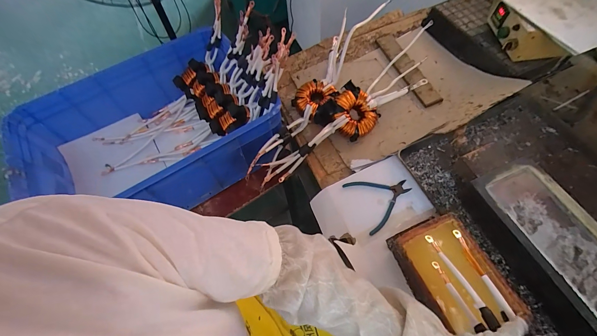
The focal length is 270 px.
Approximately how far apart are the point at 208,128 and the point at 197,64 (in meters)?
0.198

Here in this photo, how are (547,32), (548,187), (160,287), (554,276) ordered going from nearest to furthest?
(160,287), (554,276), (548,187), (547,32)

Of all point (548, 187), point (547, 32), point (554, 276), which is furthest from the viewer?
point (547, 32)

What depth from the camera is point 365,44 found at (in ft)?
2.935

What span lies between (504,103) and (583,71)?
0.286 metres

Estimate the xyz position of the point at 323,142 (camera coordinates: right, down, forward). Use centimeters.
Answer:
(6.7, -6.6, 72.1)

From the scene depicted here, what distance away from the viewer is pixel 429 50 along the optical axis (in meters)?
0.834

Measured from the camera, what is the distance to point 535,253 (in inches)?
18.48

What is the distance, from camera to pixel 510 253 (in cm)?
53.3

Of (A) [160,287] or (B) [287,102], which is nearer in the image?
(A) [160,287]

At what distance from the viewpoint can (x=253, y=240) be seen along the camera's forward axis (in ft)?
0.961

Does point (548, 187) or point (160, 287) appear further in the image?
point (548, 187)

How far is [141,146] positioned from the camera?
87.2 cm

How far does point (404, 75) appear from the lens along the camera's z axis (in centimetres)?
79.4

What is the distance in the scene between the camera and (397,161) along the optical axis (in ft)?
2.125

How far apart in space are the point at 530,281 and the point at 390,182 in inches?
11.99

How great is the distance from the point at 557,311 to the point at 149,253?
2.094 ft

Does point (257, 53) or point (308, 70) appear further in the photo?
point (308, 70)

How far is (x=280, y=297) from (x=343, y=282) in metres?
0.077

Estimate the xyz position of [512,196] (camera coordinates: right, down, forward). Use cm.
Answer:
(40.4, 5.3, 51.7)

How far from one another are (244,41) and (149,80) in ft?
1.106

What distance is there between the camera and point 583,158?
628 millimetres

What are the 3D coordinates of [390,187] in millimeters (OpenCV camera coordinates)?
(211, 45, 624)
